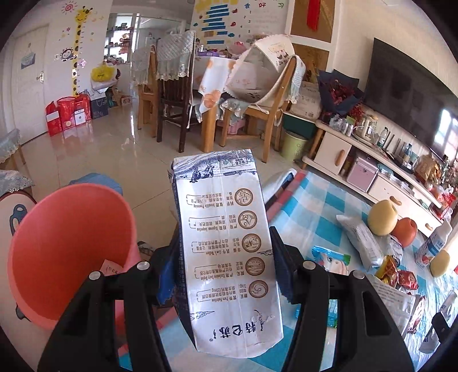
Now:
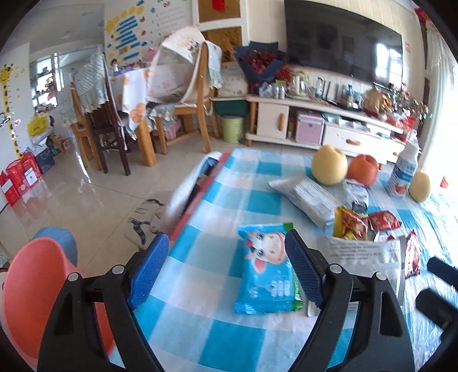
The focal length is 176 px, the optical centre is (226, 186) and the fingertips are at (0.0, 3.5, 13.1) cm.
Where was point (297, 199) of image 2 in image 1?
[356, 238]
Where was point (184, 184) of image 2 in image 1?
[266, 189]
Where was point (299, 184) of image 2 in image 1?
[358, 225]
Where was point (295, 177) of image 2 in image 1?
[355, 218]
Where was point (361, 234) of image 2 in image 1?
[392, 283]
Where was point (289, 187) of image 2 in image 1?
[351, 225]
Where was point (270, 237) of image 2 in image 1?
[335, 263]
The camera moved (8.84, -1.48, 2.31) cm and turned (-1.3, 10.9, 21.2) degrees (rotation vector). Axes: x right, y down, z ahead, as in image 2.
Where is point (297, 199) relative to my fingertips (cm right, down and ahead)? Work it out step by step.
In image 1: (356, 238)
Lens distortion: too large to triangulate
Estimated depth ≈ 26.5 cm
Right of the camera ≈ 11.4 cm
Down from the camera ≈ 2.0 cm
From the fingertips = (right, down, depth) - fingertips = (11.4, 2.0, 26.5) - (0.0, 3.5, 13.1) = (11.4, -1.5, 13.4) cm
Between the fingers? no
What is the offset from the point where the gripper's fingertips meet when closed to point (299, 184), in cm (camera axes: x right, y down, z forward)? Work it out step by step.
In image 1: (358, 225)
Lens distortion: too large to triangulate
Estimated depth ≈ 29.3 cm
Right of the camera ≈ 13.0 cm
Down from the camera ≈ -0.4 cm
From the fingertips = (right, down, depth) - fingertips = (13.0, -0.4, 29.3) - (0.0, 3.5, 13.1) = (13.0, -3.9, 16.2) cm
Between the fingers? no
